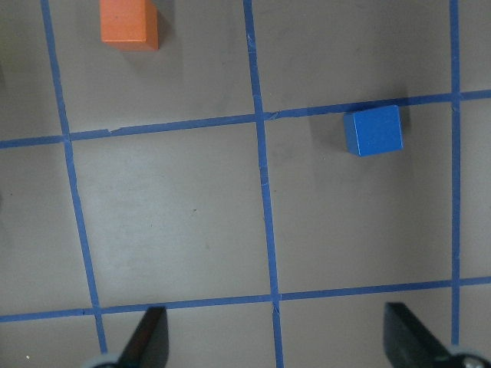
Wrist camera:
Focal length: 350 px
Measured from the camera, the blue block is 38.7 centimetres away.
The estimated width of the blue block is 6.3 centimetres.
